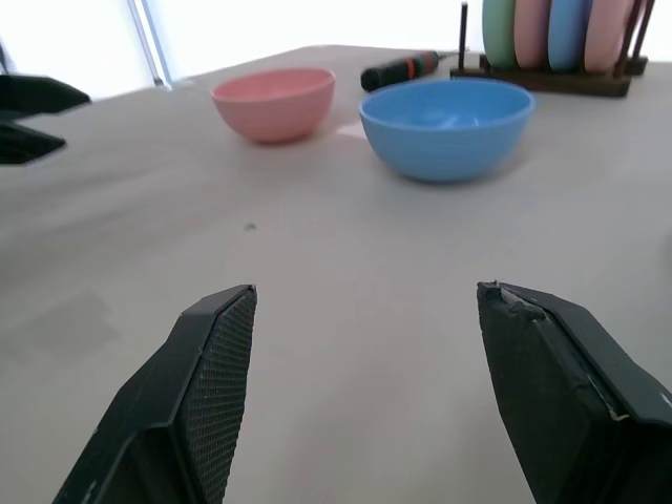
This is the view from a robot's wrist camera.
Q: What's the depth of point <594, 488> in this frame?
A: Around 6.0 cm
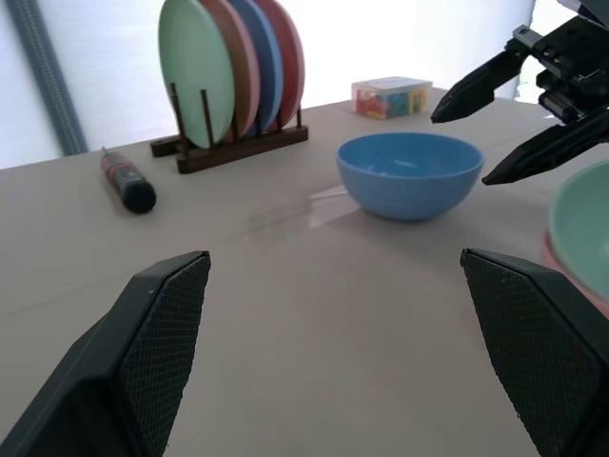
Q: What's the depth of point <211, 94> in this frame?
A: Around 50.0 cm
